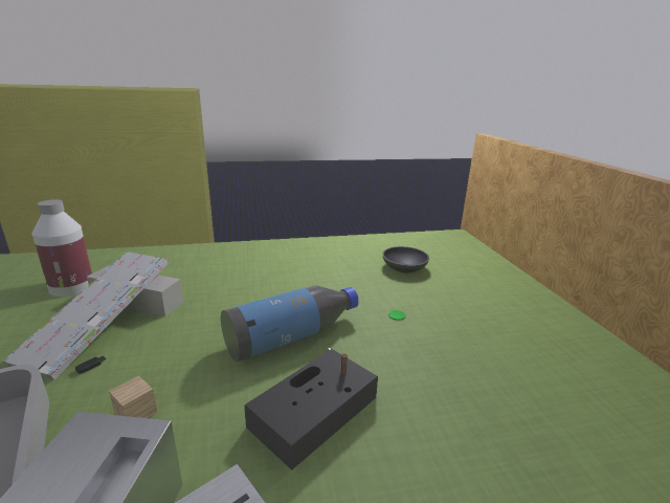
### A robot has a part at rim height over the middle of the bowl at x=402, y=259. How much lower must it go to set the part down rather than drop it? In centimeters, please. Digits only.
2.4

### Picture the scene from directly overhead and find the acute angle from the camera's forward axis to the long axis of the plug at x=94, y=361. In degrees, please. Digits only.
37

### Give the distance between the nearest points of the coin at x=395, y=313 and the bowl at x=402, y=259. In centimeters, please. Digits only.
11.0

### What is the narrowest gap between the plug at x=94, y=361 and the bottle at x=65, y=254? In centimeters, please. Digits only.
18.9

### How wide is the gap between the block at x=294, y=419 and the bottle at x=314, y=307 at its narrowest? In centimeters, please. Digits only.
4.9

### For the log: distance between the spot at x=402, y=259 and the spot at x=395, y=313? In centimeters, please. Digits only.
18.5

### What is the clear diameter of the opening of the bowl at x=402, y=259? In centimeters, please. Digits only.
7.7

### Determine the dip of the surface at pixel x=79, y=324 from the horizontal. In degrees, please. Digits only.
15

